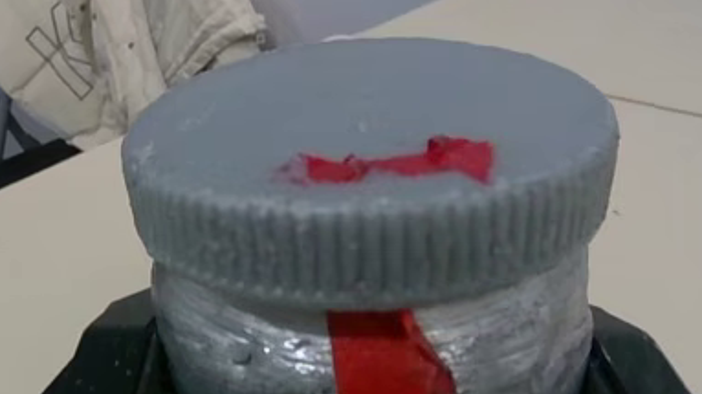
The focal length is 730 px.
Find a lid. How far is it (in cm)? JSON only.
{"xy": [372, 169], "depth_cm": 6.1}
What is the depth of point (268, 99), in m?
0.078
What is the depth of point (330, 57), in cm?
8.8
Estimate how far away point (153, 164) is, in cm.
6.4
